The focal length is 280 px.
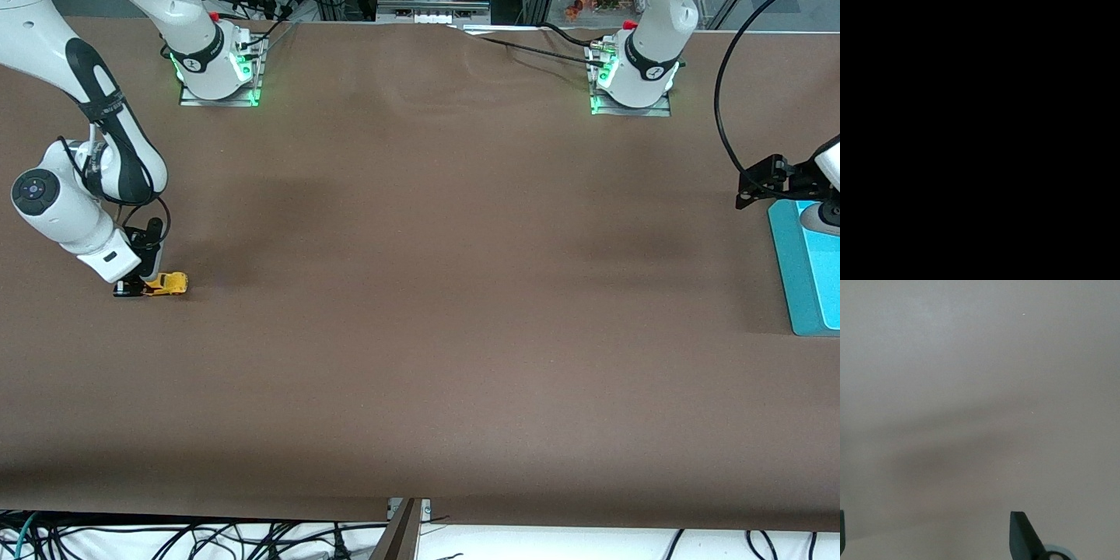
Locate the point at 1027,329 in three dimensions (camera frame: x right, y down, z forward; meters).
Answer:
(0.089, -0.173, 0.542)

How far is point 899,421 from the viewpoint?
548 mm

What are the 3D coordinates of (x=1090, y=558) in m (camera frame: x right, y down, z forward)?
(0.258, 0.326, 0.701)

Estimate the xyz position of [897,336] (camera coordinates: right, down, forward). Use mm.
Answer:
(-155, -157, 507)

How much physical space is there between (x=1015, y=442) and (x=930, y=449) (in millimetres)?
179

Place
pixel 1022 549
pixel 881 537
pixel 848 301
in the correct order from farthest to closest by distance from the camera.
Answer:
pixel 881 537
pixel 848 301
pixel 1022 549

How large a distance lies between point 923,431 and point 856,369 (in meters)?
0.180

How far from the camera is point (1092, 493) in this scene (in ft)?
2.152

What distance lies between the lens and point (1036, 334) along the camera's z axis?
547 mm

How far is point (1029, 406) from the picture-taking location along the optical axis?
582mm

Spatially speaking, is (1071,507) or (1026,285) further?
(1071,507)

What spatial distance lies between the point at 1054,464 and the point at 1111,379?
0.209 m

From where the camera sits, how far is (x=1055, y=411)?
59.3 cm

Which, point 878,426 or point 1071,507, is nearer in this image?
point 878,426

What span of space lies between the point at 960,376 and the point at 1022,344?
133mm

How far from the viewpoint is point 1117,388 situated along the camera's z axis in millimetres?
601

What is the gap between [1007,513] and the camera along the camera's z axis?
0.639 meters

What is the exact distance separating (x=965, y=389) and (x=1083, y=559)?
19.51 inches

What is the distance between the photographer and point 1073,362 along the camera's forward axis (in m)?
0.573

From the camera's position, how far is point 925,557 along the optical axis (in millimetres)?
636

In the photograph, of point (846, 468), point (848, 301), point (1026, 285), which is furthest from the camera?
point (846, 468)

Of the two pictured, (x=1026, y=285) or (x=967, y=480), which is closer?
(x=1026, y=285)

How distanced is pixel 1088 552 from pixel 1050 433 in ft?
1.026
